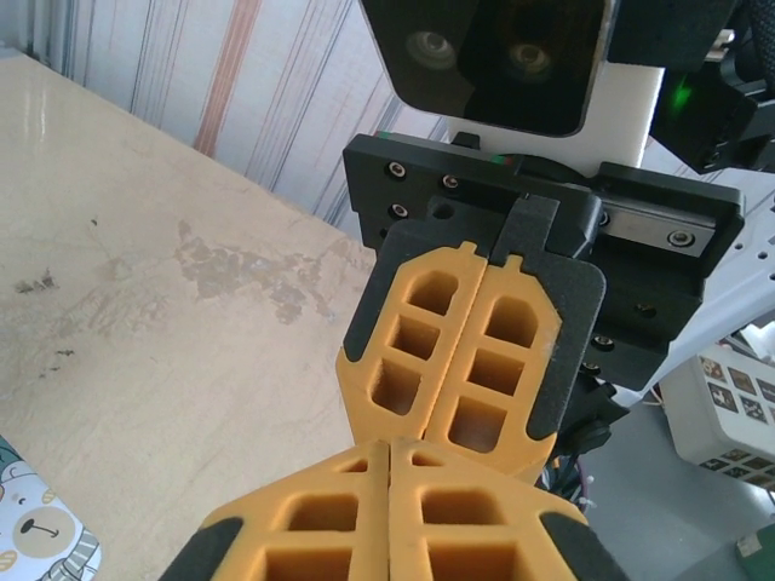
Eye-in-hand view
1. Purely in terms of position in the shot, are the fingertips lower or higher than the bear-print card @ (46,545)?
higher
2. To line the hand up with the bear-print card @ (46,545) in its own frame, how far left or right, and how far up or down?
left by 6.3 in and down by 5.2 in
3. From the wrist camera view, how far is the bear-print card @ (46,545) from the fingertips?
8.7 in
